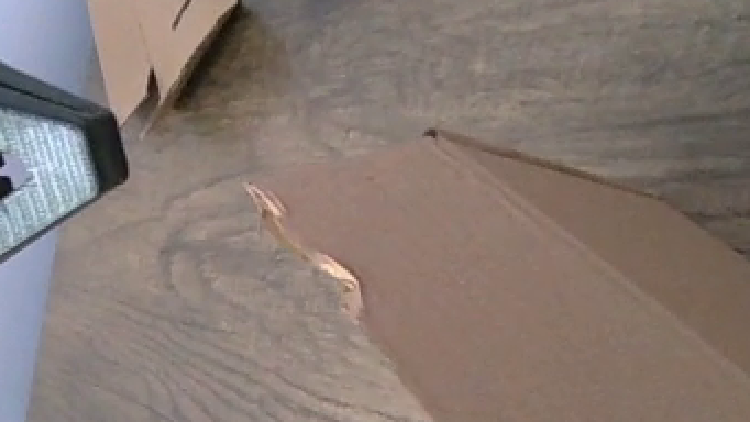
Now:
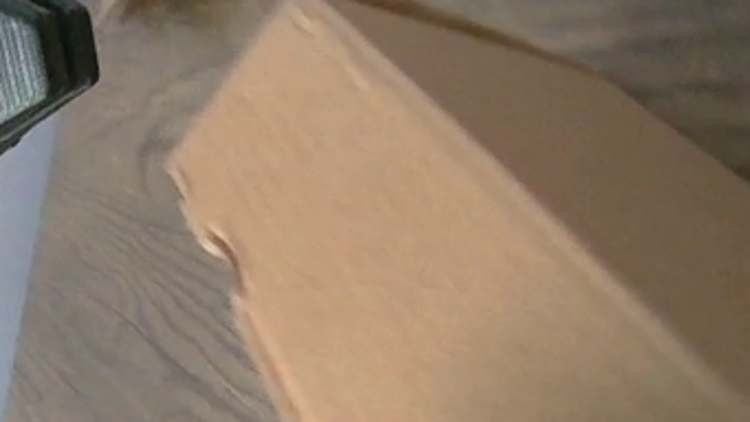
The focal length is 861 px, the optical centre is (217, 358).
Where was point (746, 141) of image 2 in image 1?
out of view
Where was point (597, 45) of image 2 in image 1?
[650, 174]
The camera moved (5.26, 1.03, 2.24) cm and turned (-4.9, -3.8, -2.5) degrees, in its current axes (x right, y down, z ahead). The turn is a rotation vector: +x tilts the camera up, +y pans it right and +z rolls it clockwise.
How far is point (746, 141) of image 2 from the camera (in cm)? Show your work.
In image 1: out of view, so can't triangulate
Estimated depth ≈ 18.4 cm
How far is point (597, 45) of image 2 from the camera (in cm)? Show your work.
In image 1: (650, 174)
Lens distortion: small
Without the rotation = (650, 174) rotated by (4.9, 3.8, 2.5) degrees = (745, 109)
Shift in x = 745 - 597 = 148 px
Pixels from centre = 745 - 217 = 528 px
Depth = (focal length × move right - pixels from centre × move ahead) / shift = (861 × 5.26 - 528 × 2.24) / 148 = (4528.86 - 1182.72) / 148 = 3346.14 / 148 = 22.6 cm
